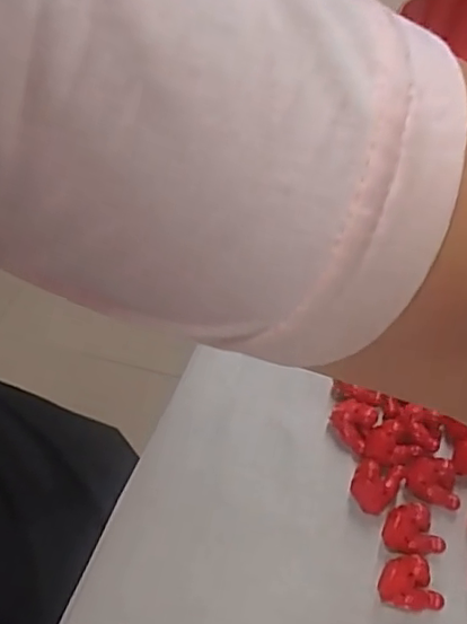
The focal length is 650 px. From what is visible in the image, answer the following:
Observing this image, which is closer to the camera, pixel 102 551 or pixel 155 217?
pixel 155 217

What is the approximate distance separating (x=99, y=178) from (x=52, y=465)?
0.843ft

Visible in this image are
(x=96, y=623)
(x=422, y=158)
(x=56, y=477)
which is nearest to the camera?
(x=422, y=158)

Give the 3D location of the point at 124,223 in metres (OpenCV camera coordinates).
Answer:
(-0.019, -0.016, 0.124)

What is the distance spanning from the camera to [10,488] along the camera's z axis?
32.7 centimetres

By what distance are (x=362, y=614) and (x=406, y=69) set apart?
0.637 ft

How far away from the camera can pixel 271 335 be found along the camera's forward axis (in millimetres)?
141

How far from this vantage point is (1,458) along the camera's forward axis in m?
0.336

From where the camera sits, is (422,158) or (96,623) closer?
(422,158)

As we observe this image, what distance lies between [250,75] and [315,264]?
0.116 feet

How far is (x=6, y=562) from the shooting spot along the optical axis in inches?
11.79

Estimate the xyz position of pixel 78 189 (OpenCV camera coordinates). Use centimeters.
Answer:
(-2.6, -2.1, 12.0)

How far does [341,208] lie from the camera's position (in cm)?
12.0

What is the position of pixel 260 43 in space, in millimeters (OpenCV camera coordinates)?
(5, -46, 114)

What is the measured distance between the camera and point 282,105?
0.382ft

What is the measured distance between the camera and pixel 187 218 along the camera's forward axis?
0.121 metres

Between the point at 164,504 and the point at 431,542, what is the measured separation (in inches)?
4.18

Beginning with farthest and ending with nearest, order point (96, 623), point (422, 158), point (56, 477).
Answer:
1. point (56, 477)
2. point (96, 623)
3. point (422, 158)

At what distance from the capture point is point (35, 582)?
0.298 metres

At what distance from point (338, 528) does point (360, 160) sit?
181mm

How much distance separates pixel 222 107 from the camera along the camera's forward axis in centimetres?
11.3

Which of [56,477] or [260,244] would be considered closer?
[260,244]

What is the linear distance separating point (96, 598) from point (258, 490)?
0.235 ft
